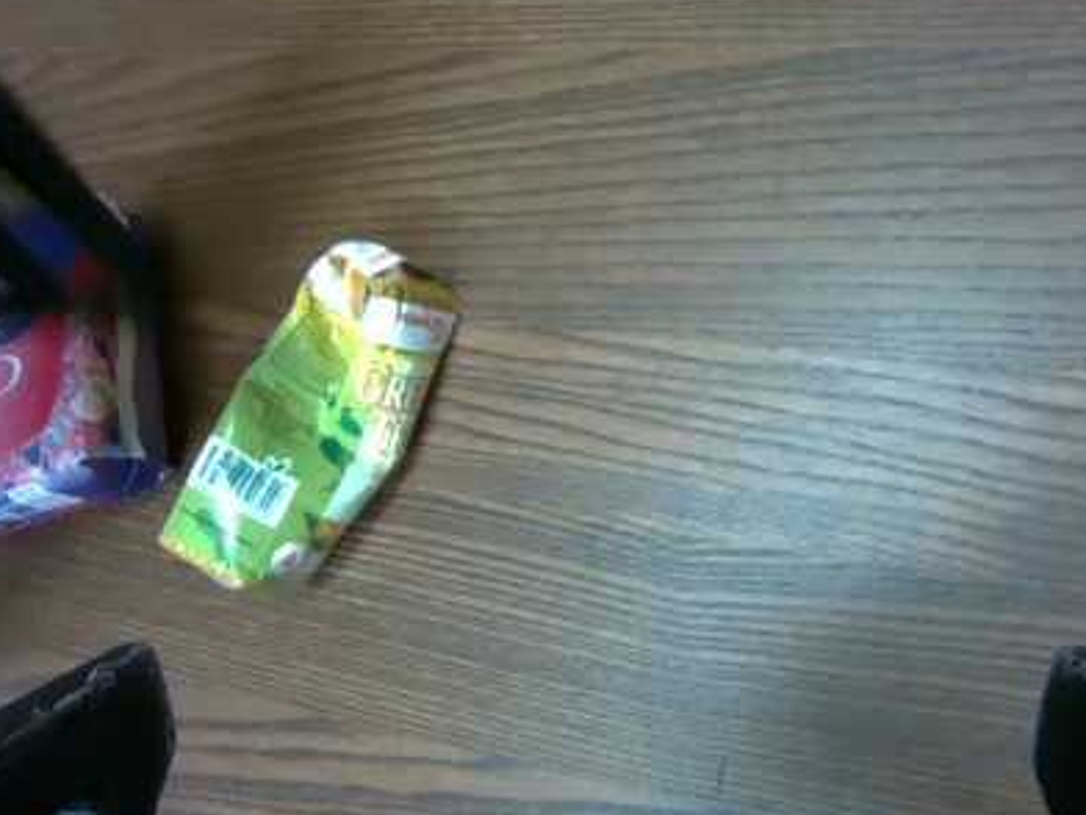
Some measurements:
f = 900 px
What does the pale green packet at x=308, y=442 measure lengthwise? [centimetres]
13.1 centimetres, roughly.
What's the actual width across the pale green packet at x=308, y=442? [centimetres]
It measures about 6.4 centimetres.
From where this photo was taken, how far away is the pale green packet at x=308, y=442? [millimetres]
About 335 millimetres from the camera.
